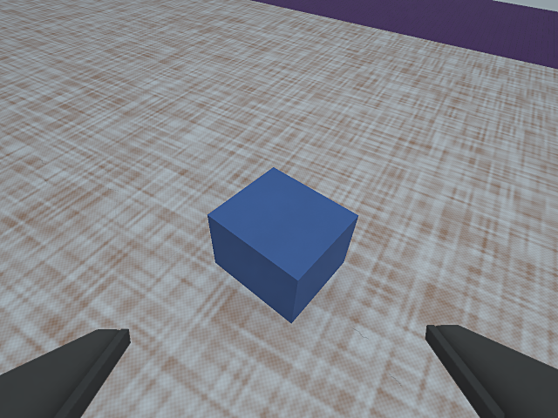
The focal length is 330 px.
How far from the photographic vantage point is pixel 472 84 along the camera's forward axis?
1.400 ft

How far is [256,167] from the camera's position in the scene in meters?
0.295

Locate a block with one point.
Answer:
[281, 240]

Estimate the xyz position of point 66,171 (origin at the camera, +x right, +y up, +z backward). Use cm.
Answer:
(-17.9, 3.2, -28.1)

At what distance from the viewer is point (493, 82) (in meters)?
0.434

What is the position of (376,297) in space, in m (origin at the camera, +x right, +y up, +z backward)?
(0.061, -0.056, -0.211)

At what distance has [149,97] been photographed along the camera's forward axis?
0.370 metres

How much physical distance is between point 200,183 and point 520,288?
0.799ft

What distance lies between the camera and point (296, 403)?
16.8 cm

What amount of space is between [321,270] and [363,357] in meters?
0.053

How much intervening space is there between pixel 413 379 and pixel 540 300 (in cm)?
10.8

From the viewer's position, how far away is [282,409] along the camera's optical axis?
0.166 metres

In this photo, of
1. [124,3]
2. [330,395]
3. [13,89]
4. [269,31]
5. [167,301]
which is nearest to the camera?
[330,395]

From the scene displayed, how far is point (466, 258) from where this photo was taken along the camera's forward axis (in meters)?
0.235

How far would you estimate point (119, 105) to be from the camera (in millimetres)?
356

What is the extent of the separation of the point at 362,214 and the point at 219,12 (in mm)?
502

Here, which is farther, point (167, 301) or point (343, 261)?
point (343, 261)

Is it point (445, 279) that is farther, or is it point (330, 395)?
point (445, 279)
